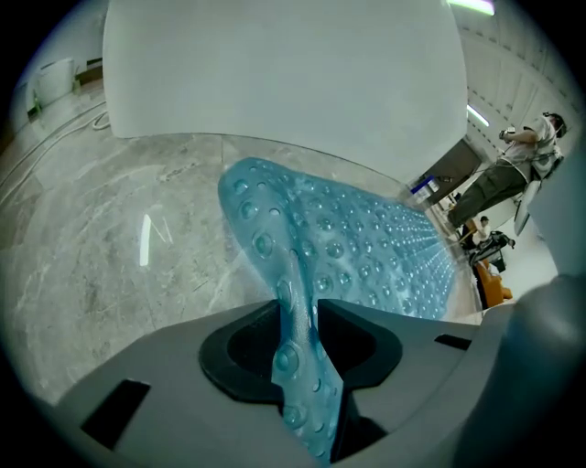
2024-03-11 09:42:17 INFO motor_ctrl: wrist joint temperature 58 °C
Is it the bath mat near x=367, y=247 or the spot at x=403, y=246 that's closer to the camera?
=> The bath mat near x=367, y=247
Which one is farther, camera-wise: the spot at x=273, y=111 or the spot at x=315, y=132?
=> The spot at x=315, y=132
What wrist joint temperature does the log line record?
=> 58 °C
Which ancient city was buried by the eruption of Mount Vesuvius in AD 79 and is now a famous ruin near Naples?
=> The city was Pompeii.
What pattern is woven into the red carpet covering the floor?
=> No red carpet; it's a shiny grey floor.
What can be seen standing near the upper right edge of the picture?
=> It is a person in a light top and dark trousers.
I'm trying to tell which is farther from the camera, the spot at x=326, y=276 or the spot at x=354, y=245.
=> The spot at x=354, y=245
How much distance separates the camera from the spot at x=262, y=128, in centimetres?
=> 23 centimetres
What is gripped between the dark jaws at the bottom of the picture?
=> A blue, see-through mat covered in round bumps is between the jaws.
